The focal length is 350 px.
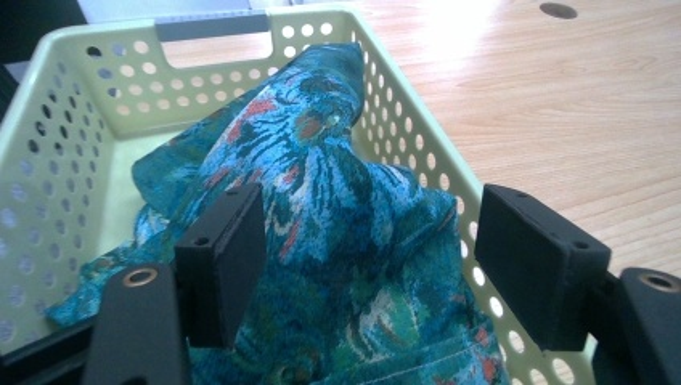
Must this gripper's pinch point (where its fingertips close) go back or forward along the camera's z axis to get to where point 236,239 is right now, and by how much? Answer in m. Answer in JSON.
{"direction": "back", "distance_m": 0.034}

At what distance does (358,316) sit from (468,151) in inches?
7.85

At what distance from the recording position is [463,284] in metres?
0.154

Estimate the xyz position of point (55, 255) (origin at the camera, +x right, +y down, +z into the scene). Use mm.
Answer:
(-143, 32, 174)

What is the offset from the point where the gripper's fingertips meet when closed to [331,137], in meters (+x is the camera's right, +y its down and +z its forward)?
(-0.013, -0.026, 0.013)

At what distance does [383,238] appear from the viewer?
12.0cm

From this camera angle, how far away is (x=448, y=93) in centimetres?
33.7

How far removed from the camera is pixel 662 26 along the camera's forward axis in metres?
0.448

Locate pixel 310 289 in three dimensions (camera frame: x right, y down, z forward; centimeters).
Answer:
(-0.9, 3.3, 11.6)

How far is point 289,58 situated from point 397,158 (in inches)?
4.98

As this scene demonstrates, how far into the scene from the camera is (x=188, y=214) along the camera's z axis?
13.9 centimetres

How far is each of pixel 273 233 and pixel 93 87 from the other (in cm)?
21.9

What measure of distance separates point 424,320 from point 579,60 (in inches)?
15.62

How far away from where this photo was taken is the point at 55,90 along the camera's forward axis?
0.679ft

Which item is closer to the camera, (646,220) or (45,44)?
(45,44)

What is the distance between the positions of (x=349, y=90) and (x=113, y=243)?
17.7 cm

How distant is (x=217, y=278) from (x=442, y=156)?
13.4 cm

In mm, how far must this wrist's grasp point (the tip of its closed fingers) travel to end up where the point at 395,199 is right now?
12

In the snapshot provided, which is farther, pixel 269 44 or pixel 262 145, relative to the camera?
pixel 269 44

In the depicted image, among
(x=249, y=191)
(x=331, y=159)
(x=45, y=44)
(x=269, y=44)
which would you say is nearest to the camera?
(x=249, y=191)

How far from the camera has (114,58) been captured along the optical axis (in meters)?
0.240

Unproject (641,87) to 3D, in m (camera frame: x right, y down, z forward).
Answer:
(0.313, -0.108, 0.357)

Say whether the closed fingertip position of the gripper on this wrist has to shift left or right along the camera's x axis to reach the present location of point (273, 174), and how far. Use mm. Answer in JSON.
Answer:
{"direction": "left", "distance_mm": 34}

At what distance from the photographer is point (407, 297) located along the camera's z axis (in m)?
0.144

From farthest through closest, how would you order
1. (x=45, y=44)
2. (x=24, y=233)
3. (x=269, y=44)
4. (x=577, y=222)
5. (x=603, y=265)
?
(x=269, y=44) > (x=577, y=222) > (x=45, y=44) > (x=24, y=233) > (x=603, y=265)

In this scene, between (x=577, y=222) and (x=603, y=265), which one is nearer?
(x=603, y=265)

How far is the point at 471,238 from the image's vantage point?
160 millimetres
